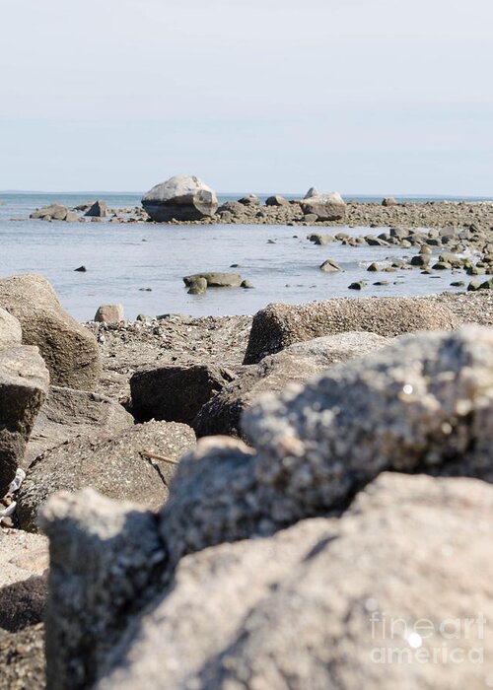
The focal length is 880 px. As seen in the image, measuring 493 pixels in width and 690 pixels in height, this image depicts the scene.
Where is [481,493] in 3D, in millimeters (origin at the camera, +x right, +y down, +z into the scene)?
(416, 263, 1562)

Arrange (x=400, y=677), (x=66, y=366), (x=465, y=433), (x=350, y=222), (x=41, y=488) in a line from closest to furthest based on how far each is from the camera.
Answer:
(x=400, y=677) → (x=465, y=433) → (x=41, y=488) → (x=66, y=366) → (x=350, y=222)

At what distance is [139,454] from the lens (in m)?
5.13

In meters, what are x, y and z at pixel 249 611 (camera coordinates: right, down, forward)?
(0.01, 0.44, 1.46)

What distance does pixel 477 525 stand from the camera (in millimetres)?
1480

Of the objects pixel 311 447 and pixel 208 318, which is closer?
pixel 311 447

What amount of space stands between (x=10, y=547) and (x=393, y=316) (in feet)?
12.8

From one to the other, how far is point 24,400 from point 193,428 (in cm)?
106

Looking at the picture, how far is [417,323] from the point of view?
759 cm

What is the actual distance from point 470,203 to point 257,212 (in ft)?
91.7

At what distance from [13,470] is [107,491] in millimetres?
986

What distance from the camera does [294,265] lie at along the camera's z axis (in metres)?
27.1

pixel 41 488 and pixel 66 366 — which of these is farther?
pixel 66 366

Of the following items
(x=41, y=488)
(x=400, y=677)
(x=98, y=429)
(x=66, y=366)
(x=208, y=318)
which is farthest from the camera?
(x=208, y=318)

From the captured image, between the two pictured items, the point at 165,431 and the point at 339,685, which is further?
the point at 165,431

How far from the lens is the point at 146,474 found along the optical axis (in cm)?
501

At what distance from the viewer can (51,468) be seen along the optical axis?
5.39 meters

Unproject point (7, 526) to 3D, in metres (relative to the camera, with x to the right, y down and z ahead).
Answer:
(-1.44, 1.10, 5.32)

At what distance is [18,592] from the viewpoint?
351 centimetres

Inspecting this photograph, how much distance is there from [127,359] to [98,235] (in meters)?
31.9

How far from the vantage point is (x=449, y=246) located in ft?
109

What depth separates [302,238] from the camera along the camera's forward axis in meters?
40.3

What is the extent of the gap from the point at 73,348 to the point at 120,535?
638 cm
